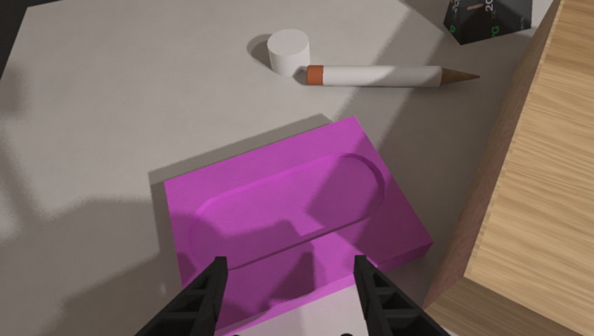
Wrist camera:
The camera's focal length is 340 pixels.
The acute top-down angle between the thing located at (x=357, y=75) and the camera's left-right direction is 6 deg.
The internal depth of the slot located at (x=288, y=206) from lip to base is 0.006 m.
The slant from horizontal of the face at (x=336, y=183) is 0 deg.
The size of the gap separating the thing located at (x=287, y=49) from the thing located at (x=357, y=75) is 0.008 m.
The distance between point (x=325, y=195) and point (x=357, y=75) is 0.121 m.
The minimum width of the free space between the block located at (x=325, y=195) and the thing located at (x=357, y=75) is 0.051 m.
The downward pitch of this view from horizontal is 57 deg.
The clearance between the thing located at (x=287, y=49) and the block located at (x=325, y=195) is 0.085 m.
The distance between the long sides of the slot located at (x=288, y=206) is 0.054 m.
